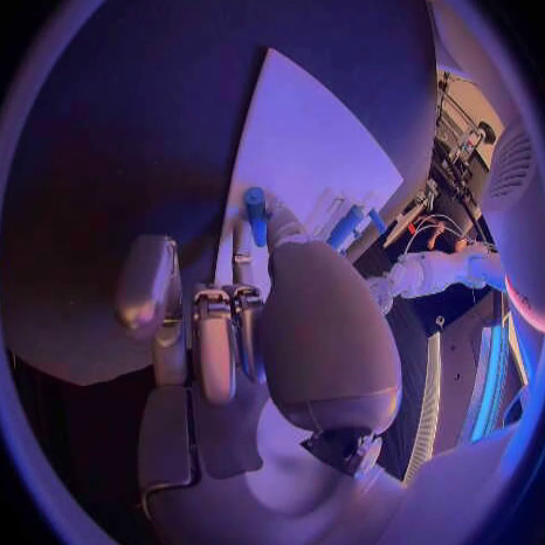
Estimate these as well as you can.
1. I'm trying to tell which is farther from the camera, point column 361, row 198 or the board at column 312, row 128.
point column 361, row 198
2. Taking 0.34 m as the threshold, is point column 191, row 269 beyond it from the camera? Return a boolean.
false
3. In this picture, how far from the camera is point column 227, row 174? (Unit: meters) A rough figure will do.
0.10 m
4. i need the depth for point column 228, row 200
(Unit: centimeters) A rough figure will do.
11 cm
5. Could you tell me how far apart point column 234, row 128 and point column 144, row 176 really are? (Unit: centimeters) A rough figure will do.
6 cm
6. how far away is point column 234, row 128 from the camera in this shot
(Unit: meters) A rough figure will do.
0.08 m
